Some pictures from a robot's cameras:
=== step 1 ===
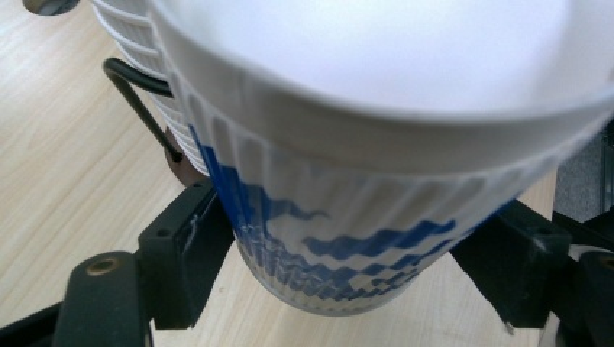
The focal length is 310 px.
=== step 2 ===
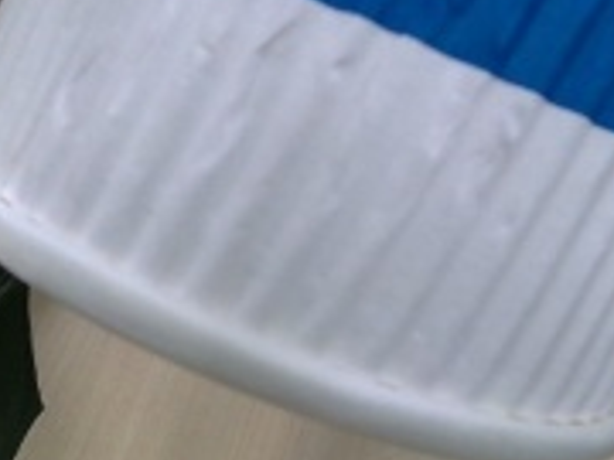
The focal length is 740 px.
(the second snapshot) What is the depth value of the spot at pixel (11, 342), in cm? around 9 cm
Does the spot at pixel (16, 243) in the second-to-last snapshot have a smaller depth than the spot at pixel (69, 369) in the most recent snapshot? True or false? false
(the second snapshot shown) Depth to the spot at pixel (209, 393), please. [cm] around 19 cm
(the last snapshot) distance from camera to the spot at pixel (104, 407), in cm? around 18 cm
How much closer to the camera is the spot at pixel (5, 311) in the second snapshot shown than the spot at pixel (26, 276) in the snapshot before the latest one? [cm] 13 cm
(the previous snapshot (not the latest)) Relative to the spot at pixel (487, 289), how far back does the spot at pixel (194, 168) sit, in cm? around 16 cm
